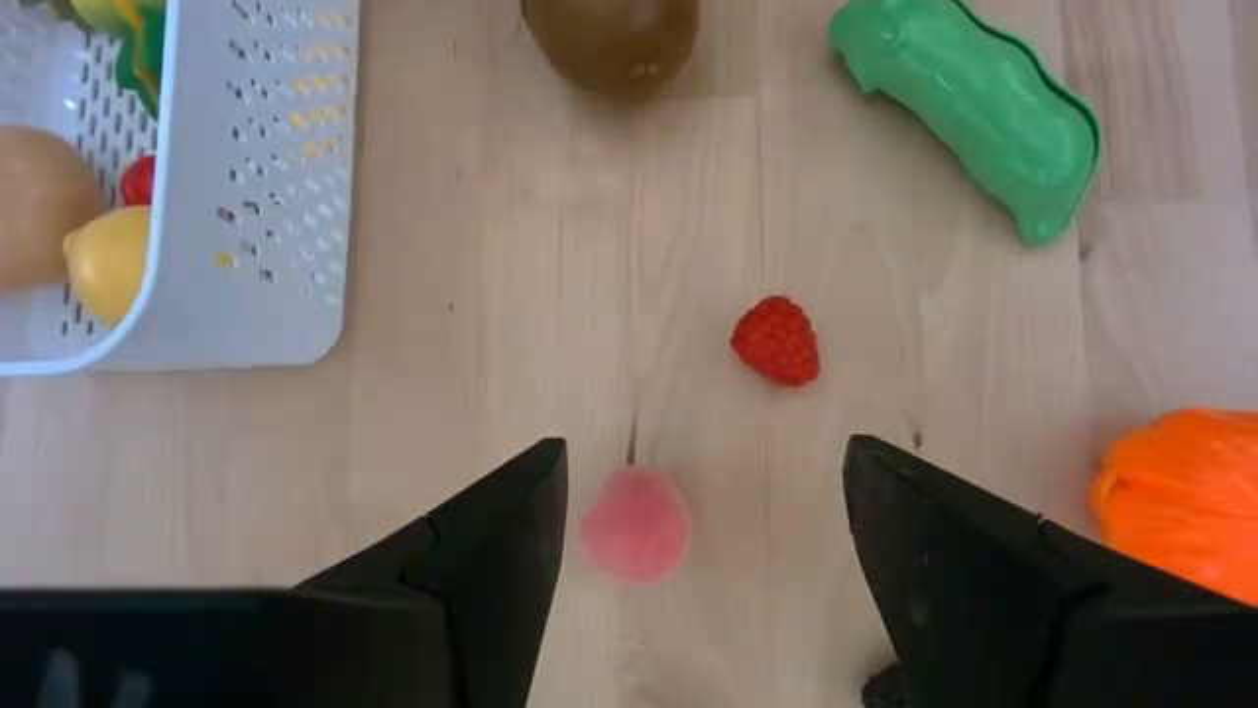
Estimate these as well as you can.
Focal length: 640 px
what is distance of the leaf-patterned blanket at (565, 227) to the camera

Not in view

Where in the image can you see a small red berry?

(777, 339)

